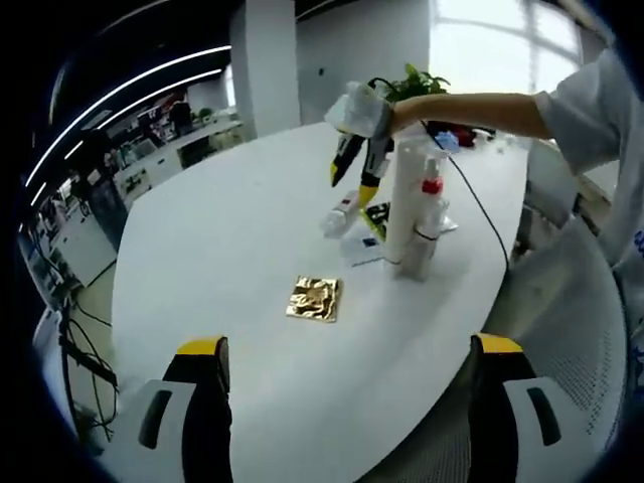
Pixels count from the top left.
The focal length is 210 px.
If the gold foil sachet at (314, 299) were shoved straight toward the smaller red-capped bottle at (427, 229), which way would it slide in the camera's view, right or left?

Right.

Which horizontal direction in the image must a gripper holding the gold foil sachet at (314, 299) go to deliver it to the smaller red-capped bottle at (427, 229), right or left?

Right.

